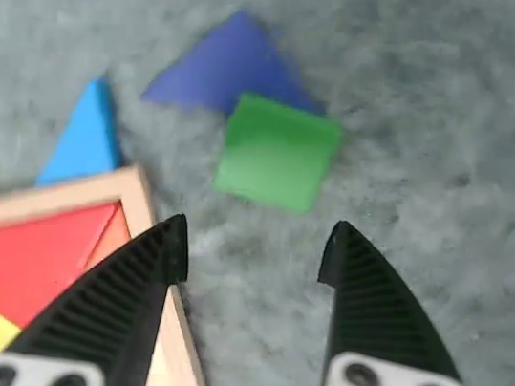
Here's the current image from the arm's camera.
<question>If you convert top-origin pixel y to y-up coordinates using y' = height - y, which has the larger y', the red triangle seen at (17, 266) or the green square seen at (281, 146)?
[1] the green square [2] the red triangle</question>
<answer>[1] the green square</answer>
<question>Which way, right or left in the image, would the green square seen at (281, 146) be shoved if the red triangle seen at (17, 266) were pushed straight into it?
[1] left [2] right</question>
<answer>[2] right</answer>
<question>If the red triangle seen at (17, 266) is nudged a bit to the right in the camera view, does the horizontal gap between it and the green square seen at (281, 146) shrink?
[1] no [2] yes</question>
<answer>[2] yes</answer>
